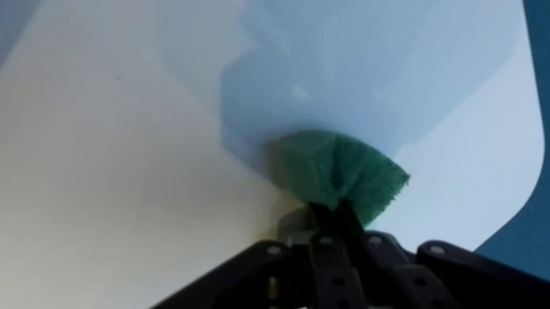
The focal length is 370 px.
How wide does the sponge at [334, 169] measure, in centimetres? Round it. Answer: roughly 3 cm
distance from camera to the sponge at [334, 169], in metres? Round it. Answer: Approximately 0.15 m.
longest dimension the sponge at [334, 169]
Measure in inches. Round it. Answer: About 2 in, I think.
